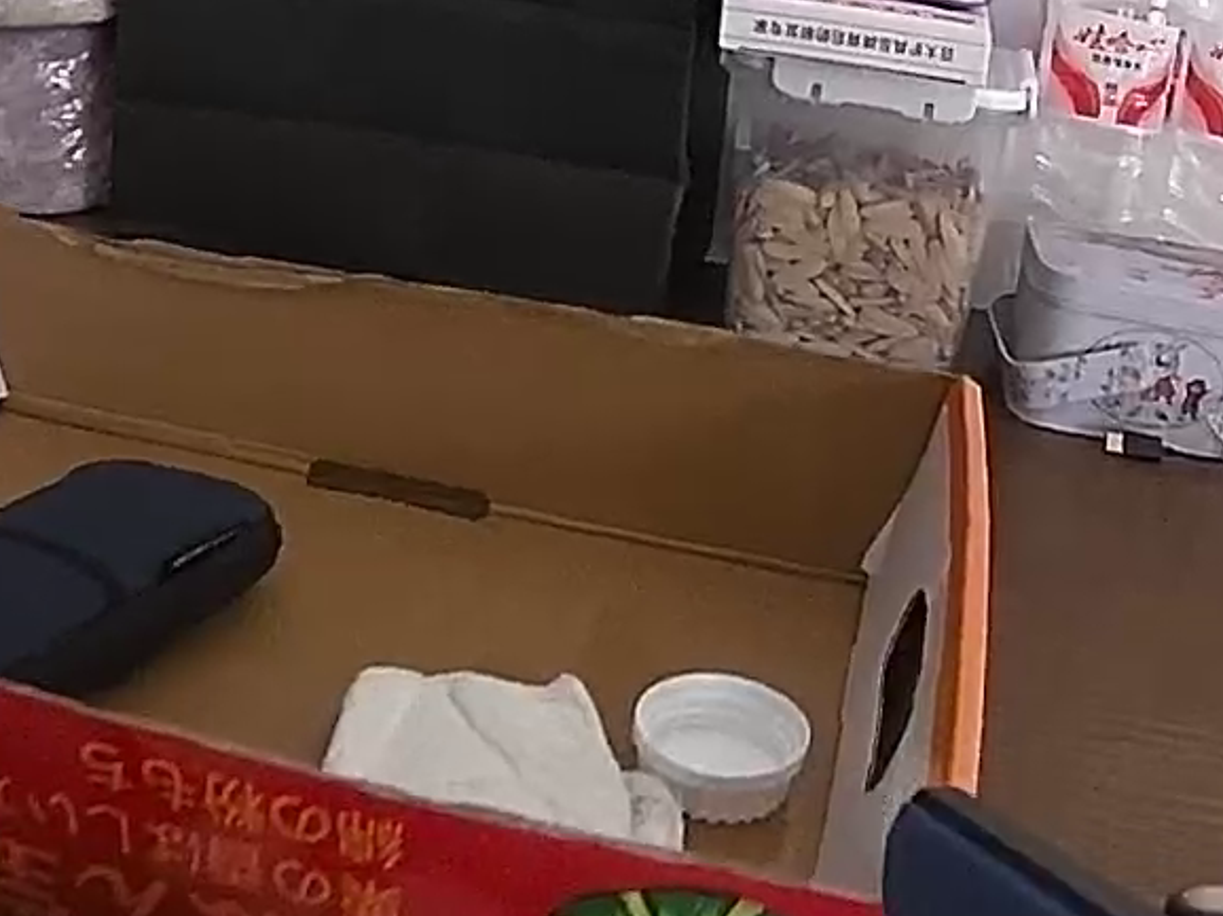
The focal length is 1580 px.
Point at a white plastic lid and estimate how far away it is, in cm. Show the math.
Pixel: (720, 737)
Endpoints: (635, 747), (807, 747)
Span in pixels = 807 − 635 = 172 px
Actual span ≈ 4.0 cm
Distance = focal length × actual span / span in pixels = 1580 × 4.0 / 172 = 36.7 cm
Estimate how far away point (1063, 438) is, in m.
0.550
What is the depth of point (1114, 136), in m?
0.583
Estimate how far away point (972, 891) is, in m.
0.110
